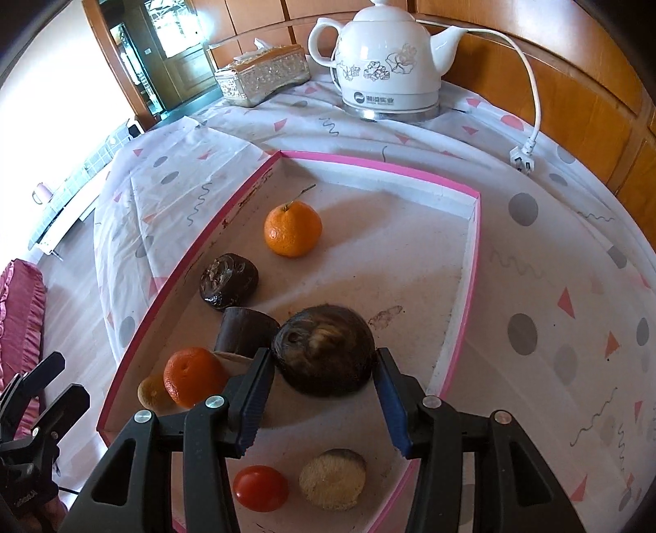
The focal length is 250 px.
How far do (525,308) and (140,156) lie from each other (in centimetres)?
68.3

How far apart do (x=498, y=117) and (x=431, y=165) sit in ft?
0.65

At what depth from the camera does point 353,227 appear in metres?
0.19

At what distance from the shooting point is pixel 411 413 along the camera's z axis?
0.230 feet

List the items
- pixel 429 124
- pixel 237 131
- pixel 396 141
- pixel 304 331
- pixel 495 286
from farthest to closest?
pixel 237 131
pixel 429 124
pixel 396 141
pixel 495 286
pixel 304 331

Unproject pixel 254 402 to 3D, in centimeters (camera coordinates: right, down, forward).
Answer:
(-2.5, 4.3, 8.3)

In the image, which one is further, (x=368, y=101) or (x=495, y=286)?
(x=368, y=101)

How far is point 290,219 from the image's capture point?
0.16 m

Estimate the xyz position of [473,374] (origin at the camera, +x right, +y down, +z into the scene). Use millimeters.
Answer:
(93, 54, 127)

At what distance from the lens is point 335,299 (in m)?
0.16

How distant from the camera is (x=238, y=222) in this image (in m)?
0.20

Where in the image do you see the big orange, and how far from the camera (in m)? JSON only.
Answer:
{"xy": [192, 376], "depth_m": 0.119}

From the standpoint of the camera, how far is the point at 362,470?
0.307 feet

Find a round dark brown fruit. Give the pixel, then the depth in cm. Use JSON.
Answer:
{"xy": [324, 354], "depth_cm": 10.3}

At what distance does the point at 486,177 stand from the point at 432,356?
168mm

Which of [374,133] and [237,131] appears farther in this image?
[237,131]

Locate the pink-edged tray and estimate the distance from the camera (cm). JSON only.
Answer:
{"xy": [471, 262], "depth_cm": 13.6}

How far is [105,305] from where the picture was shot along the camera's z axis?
0.21 metres

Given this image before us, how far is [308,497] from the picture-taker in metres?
0.09

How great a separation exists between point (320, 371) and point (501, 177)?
0.726 ft
